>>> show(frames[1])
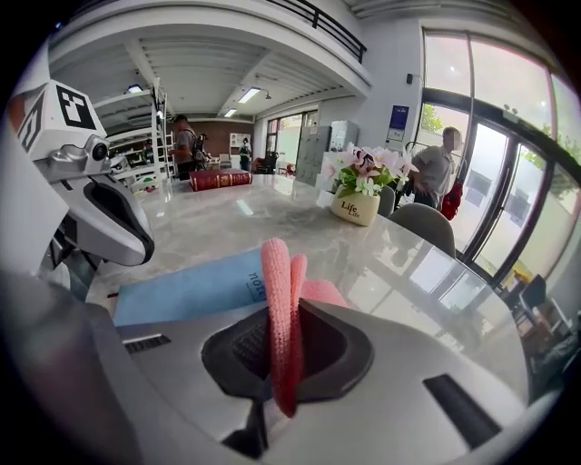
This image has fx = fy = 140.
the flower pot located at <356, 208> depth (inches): 12.1
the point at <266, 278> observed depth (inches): 3.5
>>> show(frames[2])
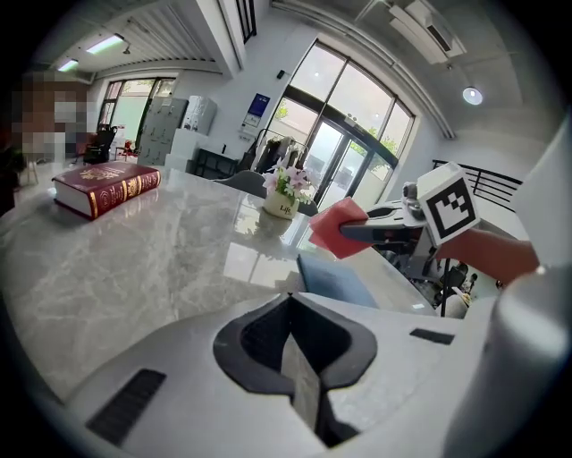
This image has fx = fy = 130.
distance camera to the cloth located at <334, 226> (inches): 9.1
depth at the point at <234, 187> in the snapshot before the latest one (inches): 18.5
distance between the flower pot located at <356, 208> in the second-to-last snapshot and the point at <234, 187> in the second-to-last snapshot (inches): 16.4
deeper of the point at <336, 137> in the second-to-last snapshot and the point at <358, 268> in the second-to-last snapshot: point at <336, 137> in the second-to-last snapshot
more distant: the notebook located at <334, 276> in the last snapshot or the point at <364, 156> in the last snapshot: point at <364, 156> in the last snapshot
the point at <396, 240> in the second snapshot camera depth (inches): 6.2
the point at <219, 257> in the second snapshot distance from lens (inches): 7.5
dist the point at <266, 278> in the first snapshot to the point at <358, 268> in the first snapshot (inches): 6.2
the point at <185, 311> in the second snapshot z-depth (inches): 4.0
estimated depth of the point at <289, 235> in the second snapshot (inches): 14.5
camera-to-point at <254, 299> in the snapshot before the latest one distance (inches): 4.8
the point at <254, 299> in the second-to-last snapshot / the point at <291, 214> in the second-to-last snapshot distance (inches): 9.2
